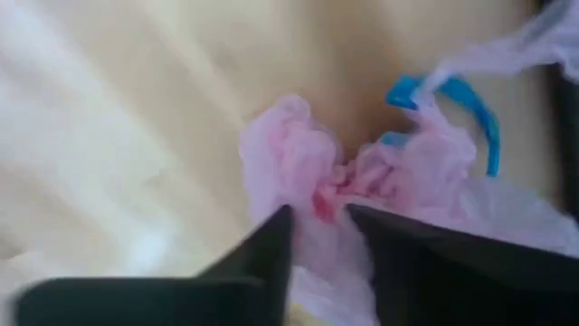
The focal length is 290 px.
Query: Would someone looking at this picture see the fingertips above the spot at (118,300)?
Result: Yes
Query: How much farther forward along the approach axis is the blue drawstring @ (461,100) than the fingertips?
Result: ~5.9 cm
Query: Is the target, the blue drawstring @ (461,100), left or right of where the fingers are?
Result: Right
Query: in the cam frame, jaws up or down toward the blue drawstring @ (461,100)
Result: Up
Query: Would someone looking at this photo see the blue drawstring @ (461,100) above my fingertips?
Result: Yes
